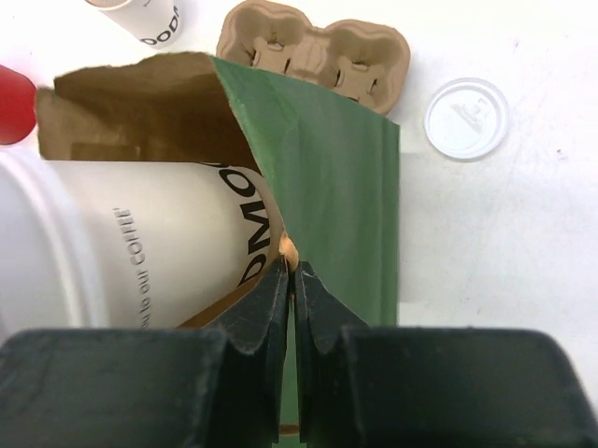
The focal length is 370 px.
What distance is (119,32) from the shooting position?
49.8cm

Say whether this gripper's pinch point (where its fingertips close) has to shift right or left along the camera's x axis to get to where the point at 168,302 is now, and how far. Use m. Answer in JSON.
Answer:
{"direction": "left", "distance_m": 0.043}

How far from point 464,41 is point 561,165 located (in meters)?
0.185

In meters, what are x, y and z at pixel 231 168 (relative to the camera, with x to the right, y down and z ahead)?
(-0.033, -0.027, 0.186)

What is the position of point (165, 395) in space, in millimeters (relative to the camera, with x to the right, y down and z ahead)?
(-11, 14, 29)

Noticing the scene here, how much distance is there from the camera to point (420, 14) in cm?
44.6

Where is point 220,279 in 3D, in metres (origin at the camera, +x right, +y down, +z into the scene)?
(-0.032, 0.024, 0.154)

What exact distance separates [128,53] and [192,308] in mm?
476

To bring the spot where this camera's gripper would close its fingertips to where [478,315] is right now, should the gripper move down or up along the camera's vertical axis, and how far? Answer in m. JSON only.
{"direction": "down", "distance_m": 0.090}

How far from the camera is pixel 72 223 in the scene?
0.346ft

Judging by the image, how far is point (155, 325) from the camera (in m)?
0.129

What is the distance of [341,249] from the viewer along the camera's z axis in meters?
0.214

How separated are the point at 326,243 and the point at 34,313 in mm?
131

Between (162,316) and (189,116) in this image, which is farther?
(189,116)

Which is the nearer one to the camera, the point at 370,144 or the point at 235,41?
the point at 370,144

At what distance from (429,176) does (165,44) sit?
0.380 metres

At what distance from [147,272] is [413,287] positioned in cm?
37.5

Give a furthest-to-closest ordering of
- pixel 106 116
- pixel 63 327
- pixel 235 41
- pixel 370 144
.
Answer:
pixel 235 41 > pixel 370 144 > pixel 106 116 > pixel 63 327

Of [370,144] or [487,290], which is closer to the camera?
[370,144]

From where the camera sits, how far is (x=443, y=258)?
0.436 meters

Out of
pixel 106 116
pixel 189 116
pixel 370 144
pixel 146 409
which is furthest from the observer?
pixel 370 144

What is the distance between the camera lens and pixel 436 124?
0.435 metres

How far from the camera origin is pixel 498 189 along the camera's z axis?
0.429 meters

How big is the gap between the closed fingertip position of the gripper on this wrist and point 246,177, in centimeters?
5.9

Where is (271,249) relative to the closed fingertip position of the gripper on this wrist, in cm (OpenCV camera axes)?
(-1.0, -0.5, 3.2)

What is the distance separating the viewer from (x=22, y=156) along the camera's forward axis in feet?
0.359
